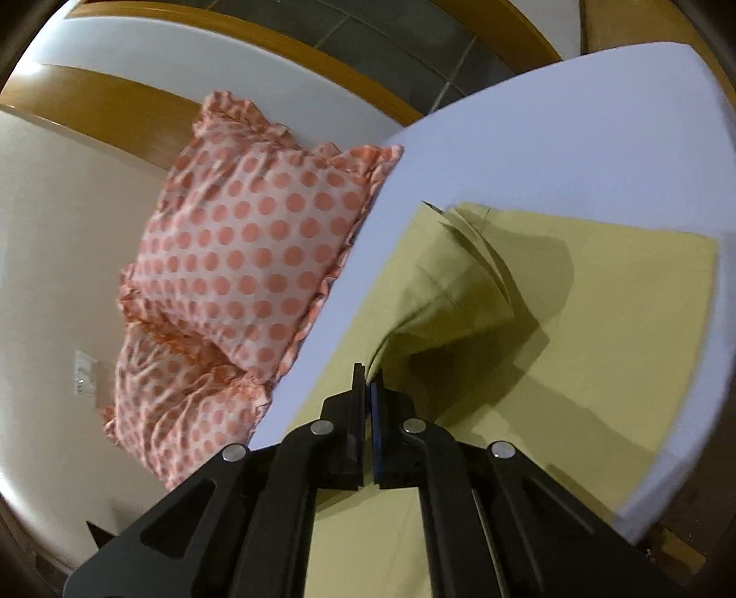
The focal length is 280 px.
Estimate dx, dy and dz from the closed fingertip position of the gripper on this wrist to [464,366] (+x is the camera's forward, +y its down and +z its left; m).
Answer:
(0.017, 0.000, -0.052)

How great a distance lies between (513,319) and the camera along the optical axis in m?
0.13

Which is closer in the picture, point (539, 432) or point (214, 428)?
point (539, 432)

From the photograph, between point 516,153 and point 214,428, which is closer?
point 516,153

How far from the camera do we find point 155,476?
1.971ft

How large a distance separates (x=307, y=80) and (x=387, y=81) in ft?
1.69

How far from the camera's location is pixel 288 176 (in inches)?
14.97

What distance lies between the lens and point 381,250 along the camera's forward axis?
0.31 meters

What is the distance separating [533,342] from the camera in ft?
0.38

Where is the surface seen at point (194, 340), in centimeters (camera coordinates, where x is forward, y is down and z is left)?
(53.9, 9.0, 37.9)

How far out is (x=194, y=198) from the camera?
15.32 inches

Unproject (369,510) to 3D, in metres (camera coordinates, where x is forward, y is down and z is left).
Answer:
(0.147, 0.136, -0.002)

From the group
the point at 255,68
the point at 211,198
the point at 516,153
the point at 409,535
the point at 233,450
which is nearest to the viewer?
the point at 233,450

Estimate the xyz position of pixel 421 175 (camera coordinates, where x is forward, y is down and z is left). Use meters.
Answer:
(0.300, -0.141, -0.062)

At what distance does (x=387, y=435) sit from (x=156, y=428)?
679mm

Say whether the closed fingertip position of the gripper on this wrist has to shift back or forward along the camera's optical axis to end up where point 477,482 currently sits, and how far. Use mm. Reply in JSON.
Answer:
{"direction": "back", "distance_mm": 65}

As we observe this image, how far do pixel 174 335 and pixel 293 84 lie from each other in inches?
24.21

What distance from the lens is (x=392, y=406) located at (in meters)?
0.09

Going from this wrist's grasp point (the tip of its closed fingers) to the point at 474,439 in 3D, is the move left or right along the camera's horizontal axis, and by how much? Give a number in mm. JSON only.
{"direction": "right", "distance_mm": 51}

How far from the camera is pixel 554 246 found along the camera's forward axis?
0.396 feet

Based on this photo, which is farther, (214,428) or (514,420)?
(214,428)

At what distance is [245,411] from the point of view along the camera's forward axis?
0.47 m

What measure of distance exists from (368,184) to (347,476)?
416 mm

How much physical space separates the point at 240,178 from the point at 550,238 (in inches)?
16.60

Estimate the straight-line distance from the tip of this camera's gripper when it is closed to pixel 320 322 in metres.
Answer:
0.26

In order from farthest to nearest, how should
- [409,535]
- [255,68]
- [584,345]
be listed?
[255,68] → [409,535] → [584,345]

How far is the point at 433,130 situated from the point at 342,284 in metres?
0.25
